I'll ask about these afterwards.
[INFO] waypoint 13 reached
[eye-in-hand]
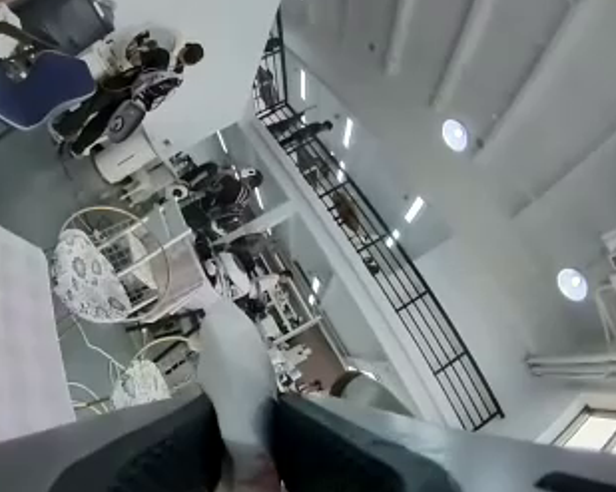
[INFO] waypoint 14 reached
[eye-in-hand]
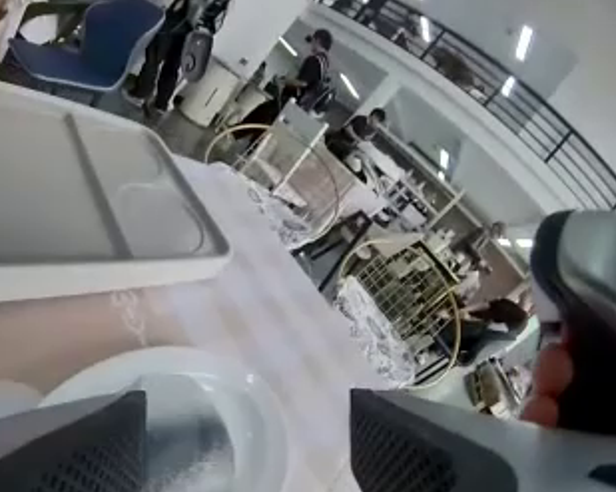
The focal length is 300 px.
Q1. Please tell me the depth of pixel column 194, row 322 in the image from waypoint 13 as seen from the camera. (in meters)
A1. 1.90

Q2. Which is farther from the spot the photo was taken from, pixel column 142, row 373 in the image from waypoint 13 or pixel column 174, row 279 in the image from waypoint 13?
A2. pixel column 174, row 279 in the image from waypoint 13

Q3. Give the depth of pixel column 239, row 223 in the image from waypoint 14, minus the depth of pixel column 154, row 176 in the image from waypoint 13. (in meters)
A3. -3.00

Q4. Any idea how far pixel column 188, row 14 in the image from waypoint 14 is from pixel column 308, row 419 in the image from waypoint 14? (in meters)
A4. 2.58

